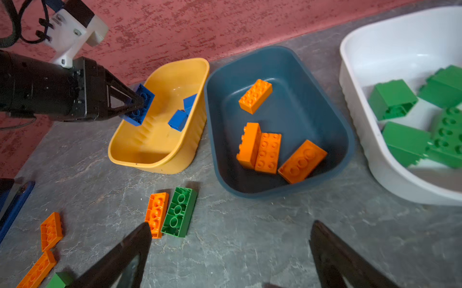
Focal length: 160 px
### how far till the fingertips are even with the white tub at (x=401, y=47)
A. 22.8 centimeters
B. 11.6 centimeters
A

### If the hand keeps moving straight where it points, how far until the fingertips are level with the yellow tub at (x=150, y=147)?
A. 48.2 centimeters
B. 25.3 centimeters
B

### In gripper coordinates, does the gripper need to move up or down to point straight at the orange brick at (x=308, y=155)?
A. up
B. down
B

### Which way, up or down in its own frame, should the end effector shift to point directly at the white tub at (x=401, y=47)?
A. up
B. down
A

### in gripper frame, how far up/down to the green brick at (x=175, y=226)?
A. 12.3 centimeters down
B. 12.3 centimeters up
A

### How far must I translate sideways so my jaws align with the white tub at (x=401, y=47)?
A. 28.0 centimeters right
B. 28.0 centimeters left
A

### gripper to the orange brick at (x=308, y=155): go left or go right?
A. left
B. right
B

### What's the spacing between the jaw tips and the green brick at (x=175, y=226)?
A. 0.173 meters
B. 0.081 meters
A

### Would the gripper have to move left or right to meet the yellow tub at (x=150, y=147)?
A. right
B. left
B

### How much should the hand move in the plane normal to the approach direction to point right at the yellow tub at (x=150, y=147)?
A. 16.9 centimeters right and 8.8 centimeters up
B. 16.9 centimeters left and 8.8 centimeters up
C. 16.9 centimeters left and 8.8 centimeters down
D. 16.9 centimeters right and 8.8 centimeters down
C

